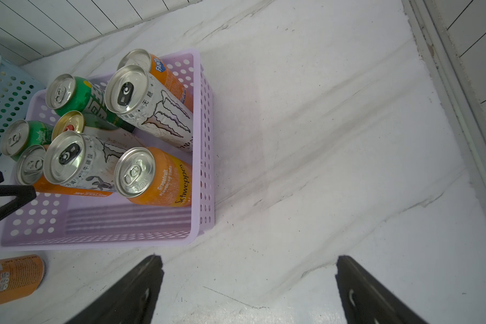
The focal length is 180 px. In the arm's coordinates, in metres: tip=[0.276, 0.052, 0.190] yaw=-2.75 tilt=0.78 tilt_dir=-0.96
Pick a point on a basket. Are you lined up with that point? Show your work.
Basket: pixel (204, 157)
Spot straight below the gripper: (276, 238)
Gap right in the image ≈ -0.090 m
Gap up in the image ≈ 0.098 m
Image right, in the arm's axes = (cos(yaw), sin(yaw)) = (cos(-2.75), sin(-2.75)) = (-0.924, -0.382)
Image up, in the arm's axes = (-sin(yaw), cos(yaw)) = (0.382, -0.924)
Move = gap right × image right + gap up × image up = -0.090 × (-0.924, -0.382) + 0.098 × (0.382, -0.924) = (0.121, -0.056) m
Goal = tip + move = (0.276, 0.052) + (0.121, -0.056) = (0.397, -0.004) m
Length of the move = √(0.121² + (-0.056)²) = 0.133 m
Lined up (within 0.02 m)? 0.133 ≥ 0.02, so no
